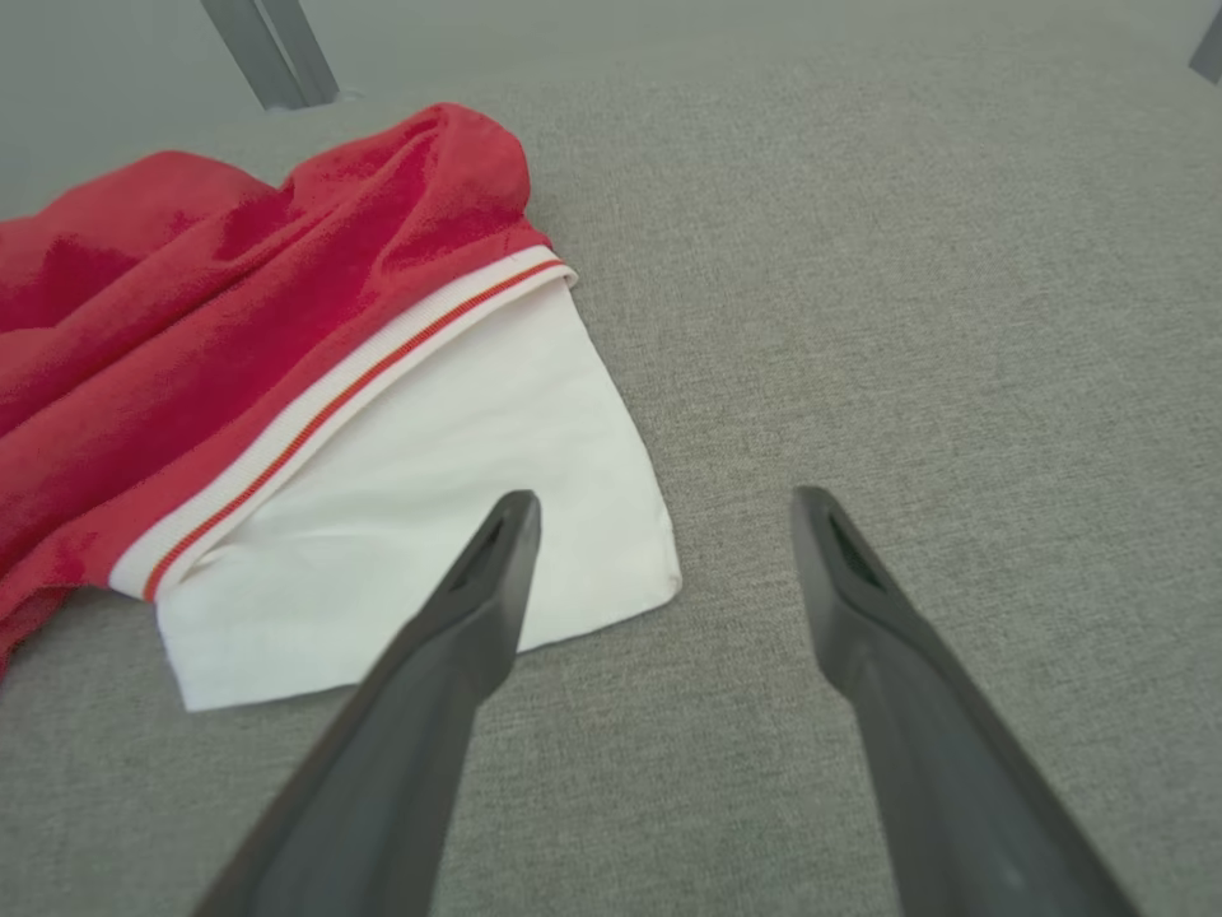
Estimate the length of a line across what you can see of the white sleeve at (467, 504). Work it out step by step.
Physical size ≈ 13.0 cm
Endpoints: (162, 640), (637, 429)
Size in pixels = √((637 - 162)² + (640 - 429)²) = 520 px
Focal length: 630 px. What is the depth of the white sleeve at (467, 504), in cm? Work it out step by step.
Distance = focal length · physical size / size in pixels = 630 · 13.0 / 520 = 15.8 cm
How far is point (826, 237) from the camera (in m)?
0.230
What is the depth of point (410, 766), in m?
0.065
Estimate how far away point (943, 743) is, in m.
0.065
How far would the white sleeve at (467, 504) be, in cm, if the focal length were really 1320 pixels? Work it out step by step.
Distance = focal length · physical size / size in pixels = 1320 · 13.0 / 520 = 33.0 cm
